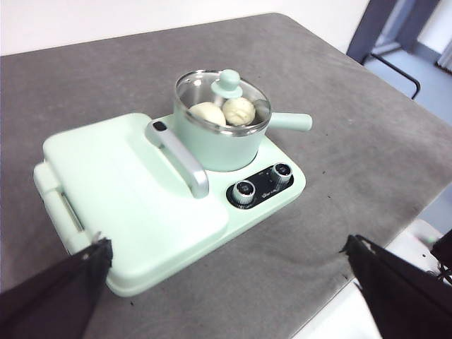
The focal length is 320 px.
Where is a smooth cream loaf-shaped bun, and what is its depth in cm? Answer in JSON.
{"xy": [239, 111], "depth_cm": 51.2}
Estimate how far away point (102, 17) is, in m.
0.774
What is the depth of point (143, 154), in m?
0.467
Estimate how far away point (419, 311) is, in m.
0.082
